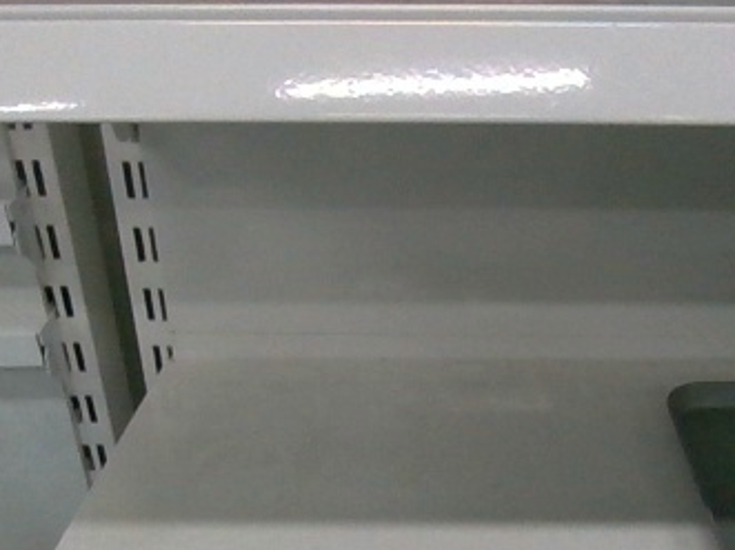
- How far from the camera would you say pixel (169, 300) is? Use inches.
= 27.2
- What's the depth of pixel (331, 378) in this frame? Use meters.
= 0.673
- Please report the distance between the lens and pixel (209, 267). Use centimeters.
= 67.9
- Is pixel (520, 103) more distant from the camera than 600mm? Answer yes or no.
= No
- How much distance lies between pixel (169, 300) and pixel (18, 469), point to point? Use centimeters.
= 20.7
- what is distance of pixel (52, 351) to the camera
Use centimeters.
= 70.2
